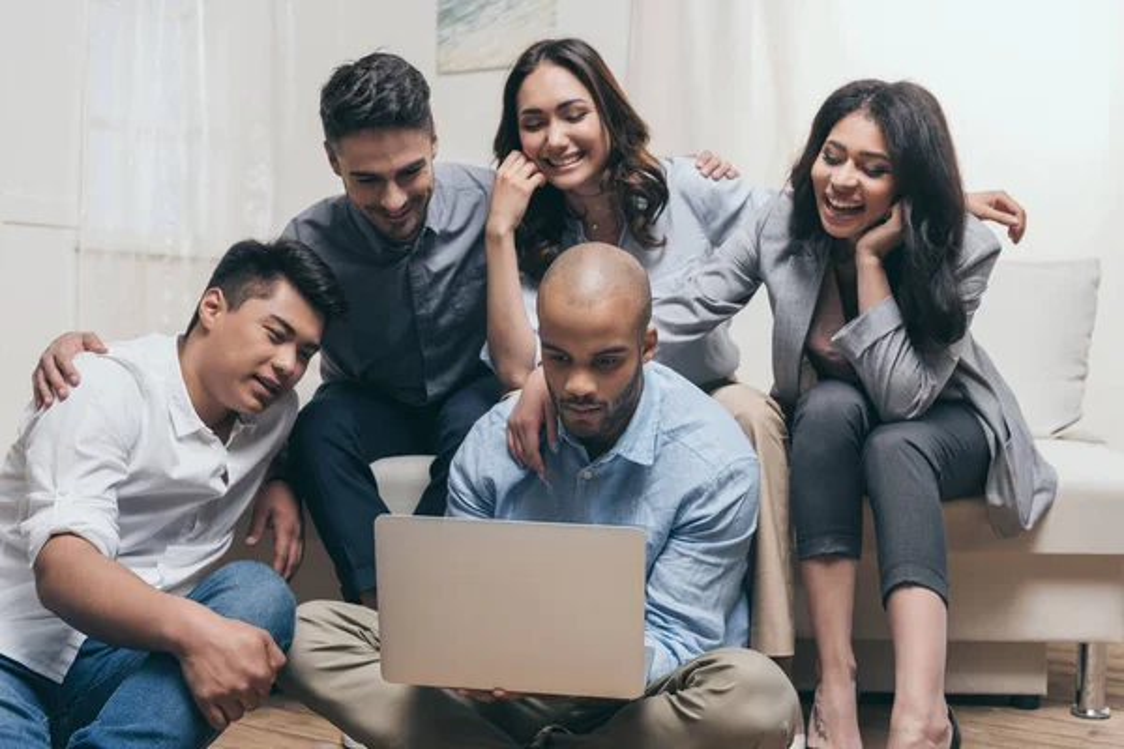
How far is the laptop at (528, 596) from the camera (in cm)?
138.3
